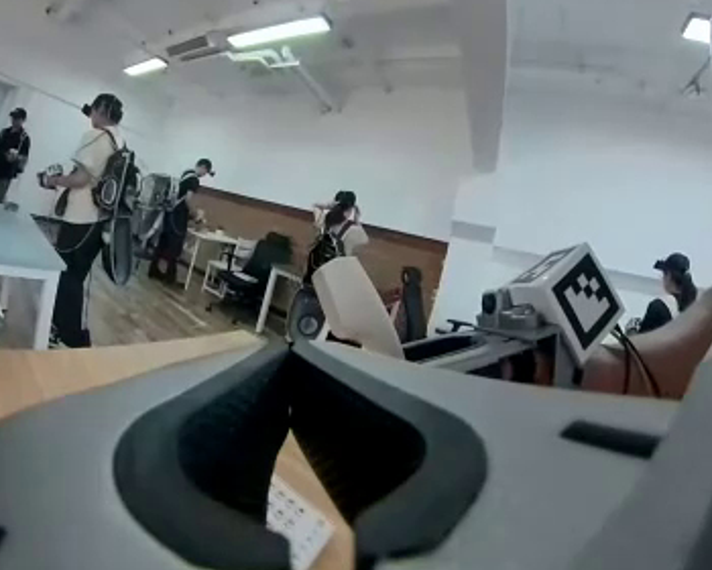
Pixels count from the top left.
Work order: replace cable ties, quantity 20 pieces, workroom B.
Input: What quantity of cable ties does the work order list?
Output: 20 pieces
Input: At what distance from the camera does the table @ (17, 239) appear? Report lengths in m. Digits only.
Output: 0.87
Input: What is the true 3D distance from the surface at (255, 23) to the table @ (17, 239)? Report lengths in m. Digits only.
Output: 3.20
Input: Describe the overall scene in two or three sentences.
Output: Several people wearing dark headgear, some with backpacks, are standing around a bright room with pale walls, tables and office chairs. A black-and-white square marker is mounted on a device at the right. The dark-edged jaws of a gripper fill the foreground above a wooden surface.
Input: What depth would a depth sensor at the camera report for the surface at (509, 261)? Report lengths in m. Digits only.
Output: 2.93
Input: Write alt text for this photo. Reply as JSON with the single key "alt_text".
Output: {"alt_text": "Gripper's view of a bright workroom where several people in dark headgear stand among tables and chairs"}
Input: Can you tell how far the surface at (464, 204) is from the camera? Report lengths in m. Digits only.
Output: 2.85
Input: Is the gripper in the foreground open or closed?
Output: Mostly closed, tips apart at the bottom
